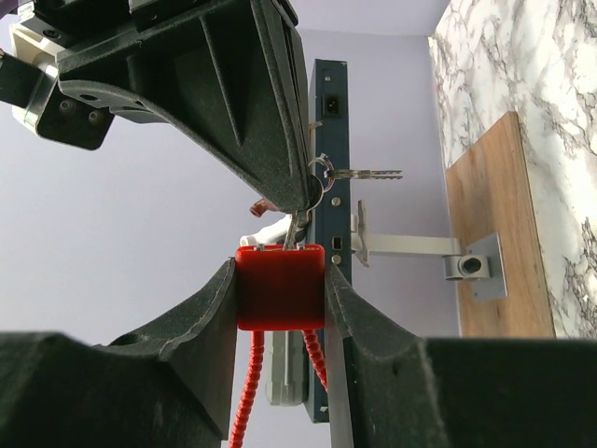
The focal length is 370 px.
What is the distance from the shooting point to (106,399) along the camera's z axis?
0.047 metres

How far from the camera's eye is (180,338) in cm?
7.4

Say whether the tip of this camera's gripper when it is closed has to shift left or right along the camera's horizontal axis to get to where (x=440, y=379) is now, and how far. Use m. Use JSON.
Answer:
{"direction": "right", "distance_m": 0.020}

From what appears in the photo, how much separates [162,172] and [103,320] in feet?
1.024

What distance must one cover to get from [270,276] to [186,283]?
0.613m

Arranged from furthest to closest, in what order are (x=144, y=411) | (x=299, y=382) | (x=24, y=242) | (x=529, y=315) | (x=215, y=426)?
(x=24, y=242) → (x=529, y=315) → (x=299, y=382) → (x=215, y=426) → (x=144, y=411)

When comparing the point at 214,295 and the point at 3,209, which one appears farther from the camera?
the point at 3,209

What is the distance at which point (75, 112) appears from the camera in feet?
0.656

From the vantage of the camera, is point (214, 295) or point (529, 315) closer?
point (214, 295)

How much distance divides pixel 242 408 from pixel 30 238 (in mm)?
756

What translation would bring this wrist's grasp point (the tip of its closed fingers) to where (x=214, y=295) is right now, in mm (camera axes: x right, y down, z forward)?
(-19, 1, -42)

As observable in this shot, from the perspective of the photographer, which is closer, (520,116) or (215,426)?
(215,426)

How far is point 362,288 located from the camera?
71.2cm

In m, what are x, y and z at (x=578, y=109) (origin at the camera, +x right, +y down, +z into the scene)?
(0.330, -0.141, 0.429)

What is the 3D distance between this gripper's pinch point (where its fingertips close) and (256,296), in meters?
0.019

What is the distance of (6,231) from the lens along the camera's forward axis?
2.319 ft

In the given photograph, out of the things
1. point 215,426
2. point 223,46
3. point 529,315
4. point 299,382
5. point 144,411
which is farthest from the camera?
point 529,315

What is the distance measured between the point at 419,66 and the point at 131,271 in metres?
0.795

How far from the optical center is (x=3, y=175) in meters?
0.736

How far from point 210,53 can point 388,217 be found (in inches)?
25.80

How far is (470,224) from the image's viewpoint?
649 mm

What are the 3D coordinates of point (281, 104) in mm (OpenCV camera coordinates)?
(-7, -46, 134)

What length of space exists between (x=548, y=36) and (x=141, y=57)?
0.550 metres

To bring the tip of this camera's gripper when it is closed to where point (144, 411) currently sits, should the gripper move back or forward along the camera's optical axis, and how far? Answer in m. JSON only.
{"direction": "back", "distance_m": 0.093}

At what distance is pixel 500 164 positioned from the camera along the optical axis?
1.851 ft

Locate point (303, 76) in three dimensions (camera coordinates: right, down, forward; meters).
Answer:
(0.001, -0.068, 0.162)

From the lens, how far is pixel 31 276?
68.7 centimetres
